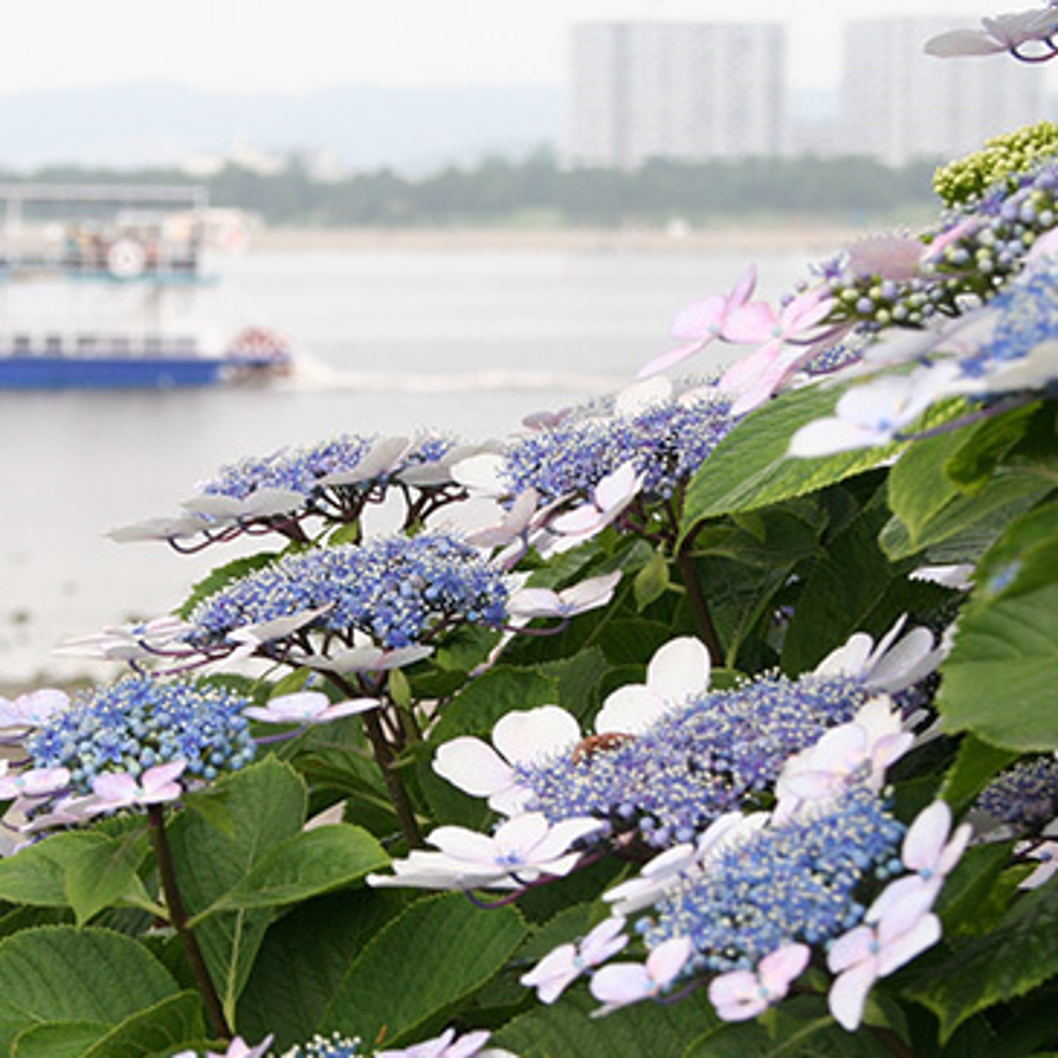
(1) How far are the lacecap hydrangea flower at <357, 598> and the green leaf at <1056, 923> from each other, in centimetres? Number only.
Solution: 20
